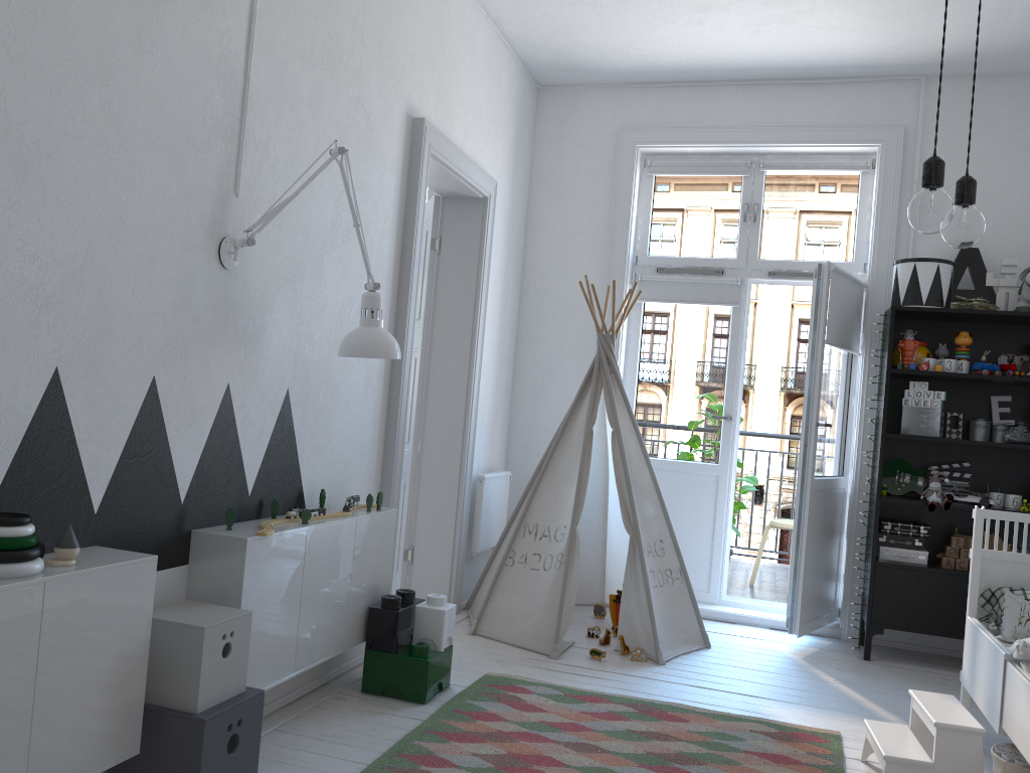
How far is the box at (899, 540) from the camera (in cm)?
434.7
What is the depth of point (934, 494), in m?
4.079
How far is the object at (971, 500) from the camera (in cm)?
420.0
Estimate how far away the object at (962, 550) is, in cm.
428.5
